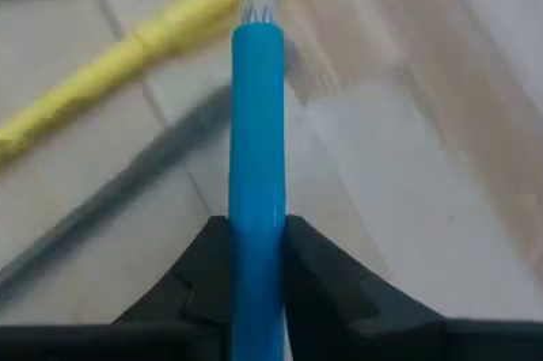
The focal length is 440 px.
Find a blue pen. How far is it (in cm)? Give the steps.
Pixel: (257, 171)
Edge pixels: (230, 185), (284, 185)
Apparent size = 284 − 230 = 54 px
Actual size ≈ 1.2 cm
Distance from the camera = focal length × actual size / apparent size = 440 × 1.2 / 54 = 9.8 cm
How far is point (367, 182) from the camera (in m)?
0.146
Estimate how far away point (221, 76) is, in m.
0.148
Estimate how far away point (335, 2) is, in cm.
15.9
